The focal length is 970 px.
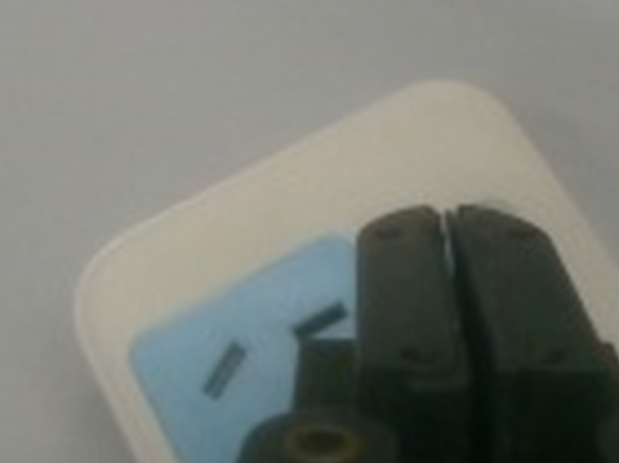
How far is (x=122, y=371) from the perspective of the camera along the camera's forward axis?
131mm

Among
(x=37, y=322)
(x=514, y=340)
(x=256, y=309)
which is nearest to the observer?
(x=514, y=340)

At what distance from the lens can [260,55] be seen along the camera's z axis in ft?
0.582

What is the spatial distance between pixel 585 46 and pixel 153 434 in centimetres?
10.6

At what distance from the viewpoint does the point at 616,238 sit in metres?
0.165

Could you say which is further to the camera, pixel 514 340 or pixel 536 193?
pixel 536 193

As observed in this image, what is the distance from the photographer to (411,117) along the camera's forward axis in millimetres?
142

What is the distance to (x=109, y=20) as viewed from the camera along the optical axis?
0.180 metres

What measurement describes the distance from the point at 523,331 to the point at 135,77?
0.375 ft

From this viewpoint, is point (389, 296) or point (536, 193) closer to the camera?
point (389, 296)

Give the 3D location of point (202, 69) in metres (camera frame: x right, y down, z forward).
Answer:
(-0.019, -0.030, 0.177)

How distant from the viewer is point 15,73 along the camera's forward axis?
0.581 ft

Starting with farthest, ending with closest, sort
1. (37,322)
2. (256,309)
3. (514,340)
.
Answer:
(37,322) > (256,309) > (514,340)

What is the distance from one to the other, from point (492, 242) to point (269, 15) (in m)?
0.099

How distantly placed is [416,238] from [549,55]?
93 mm

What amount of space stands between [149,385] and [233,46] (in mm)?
73

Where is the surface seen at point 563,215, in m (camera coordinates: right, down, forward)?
(0.036, -0.002, 0.136)

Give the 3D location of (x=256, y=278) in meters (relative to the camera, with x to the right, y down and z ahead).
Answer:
(-0.007, 0.006, 0.134)

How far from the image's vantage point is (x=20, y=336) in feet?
0.530

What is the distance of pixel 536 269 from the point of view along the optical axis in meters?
0.089

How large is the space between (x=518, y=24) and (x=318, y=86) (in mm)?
40

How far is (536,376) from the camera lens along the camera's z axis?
75 mm
